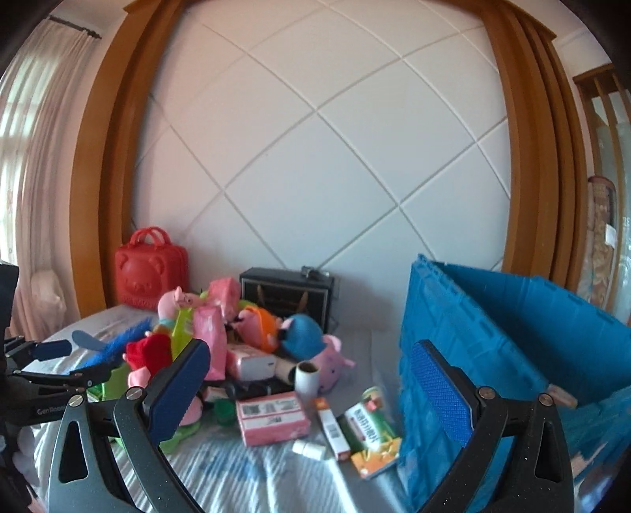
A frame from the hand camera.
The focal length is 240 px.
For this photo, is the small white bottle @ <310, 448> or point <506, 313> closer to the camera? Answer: It's the small white bottle @ <310, 448>.
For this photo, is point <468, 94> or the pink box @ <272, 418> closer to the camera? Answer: It's the pink box @ <272, 418>.
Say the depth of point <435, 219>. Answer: Somewhere near 71.2 centimeters.
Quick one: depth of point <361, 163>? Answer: Its depth is about 70.2 centimeters.
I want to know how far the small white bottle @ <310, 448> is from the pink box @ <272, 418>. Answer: About 8.0 centimeters apart.
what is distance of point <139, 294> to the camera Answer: Around 69.7 centimeters.
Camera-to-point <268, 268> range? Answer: 76.3 centimeters from the camera.
